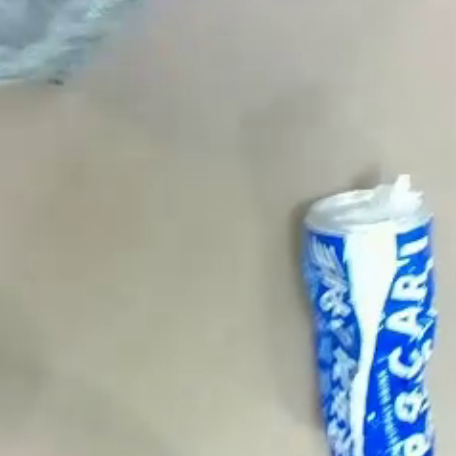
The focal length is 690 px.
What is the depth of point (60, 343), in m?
0.293
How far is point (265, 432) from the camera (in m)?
0.335
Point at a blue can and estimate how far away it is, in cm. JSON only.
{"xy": [368, 265], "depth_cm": 25.7}
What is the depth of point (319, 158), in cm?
28.5
